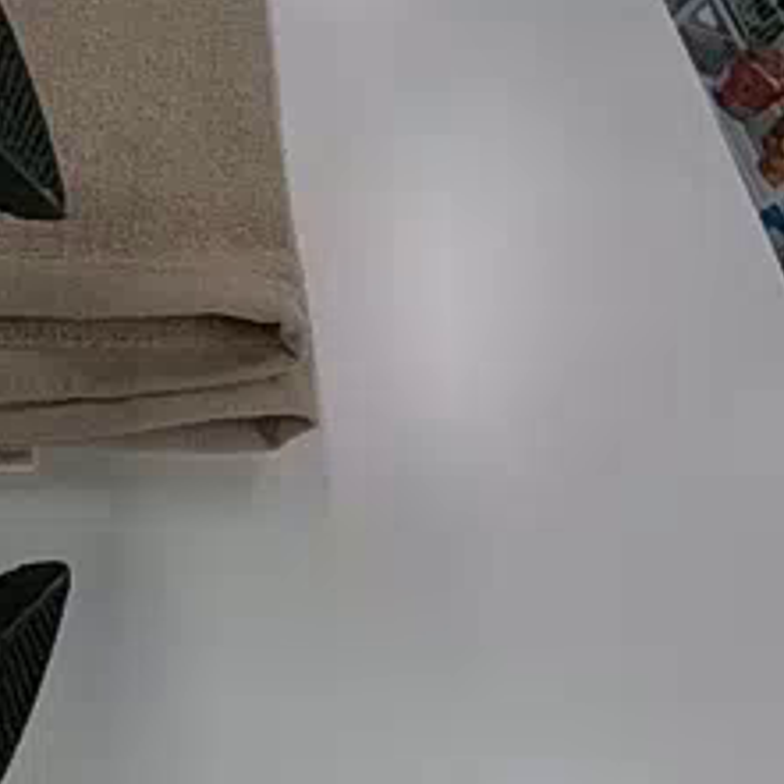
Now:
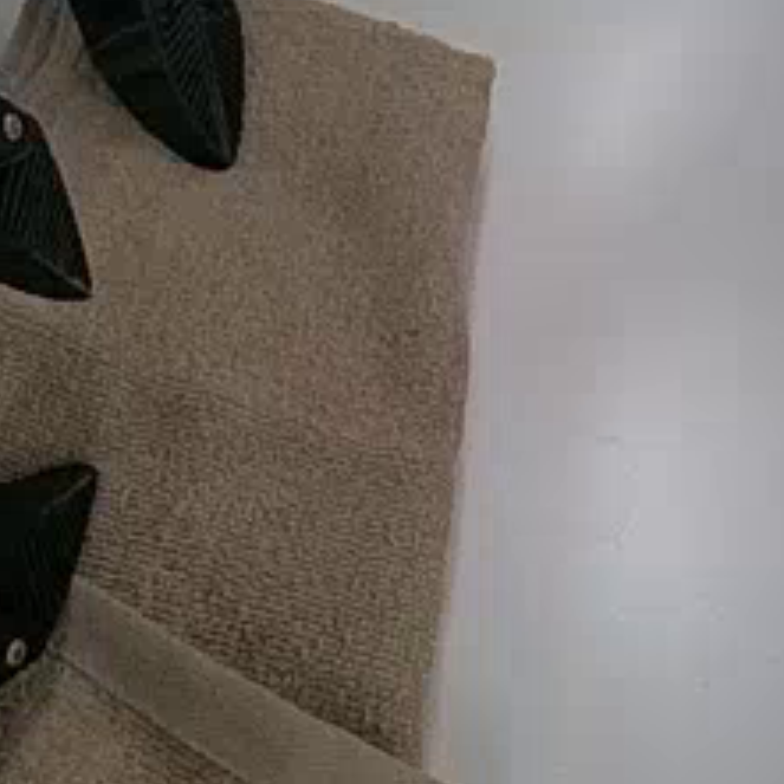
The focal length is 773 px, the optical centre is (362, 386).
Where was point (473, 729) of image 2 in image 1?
[312, 131]
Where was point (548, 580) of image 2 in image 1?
[341, 63]
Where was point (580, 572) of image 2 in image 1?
[361, 61]
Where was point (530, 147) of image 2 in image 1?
out of view
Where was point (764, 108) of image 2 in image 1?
out of view
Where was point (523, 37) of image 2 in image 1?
out of view
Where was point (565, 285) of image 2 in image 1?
out of view
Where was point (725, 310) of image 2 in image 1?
out of view
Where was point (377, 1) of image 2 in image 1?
out of view
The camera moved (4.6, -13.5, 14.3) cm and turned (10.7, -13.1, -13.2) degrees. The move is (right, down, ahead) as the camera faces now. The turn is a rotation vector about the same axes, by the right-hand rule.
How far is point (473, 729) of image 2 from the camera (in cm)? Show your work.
In image 1: (312, 131)
Lens distortion: small
With the camera's turn undone = (312, 131) rotated by (-10.7, 13.1, 13.2) degrees = (529, 295)
Disparity in y = 295 - 729 = -434 px
Pixels from centre = 295 - 386 = -91 px
Depth = (focal length × move down - pixels from centre × move ahead) / disparity = (773 × (-13.5) - (-91) × 14.3) / (-434) = (-10435.5 - (-1301.3)) / (-434) = -9134.2 / (-434) = 21.0 cm
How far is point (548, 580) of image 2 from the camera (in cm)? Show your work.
In image 1: (341, 63)
Lens distortion: small
With the camera's turn undone = (341, 63) rotated by (-10.7, 13.1, 13.2) degrees = (572, 238)
Disparity in y = 238 - 580 = -342 px
Pixels from centre = 238 - 386 = -148 px
Depth = (focal length × move down - pixels from centre × move ahead) / disparity = (773 × (-13.5) - (-148) × 14.3) / (-342) = (-10435.5 - (-2116.4)) / (-342) = -8319.1 / (-342) = 24.3 cm
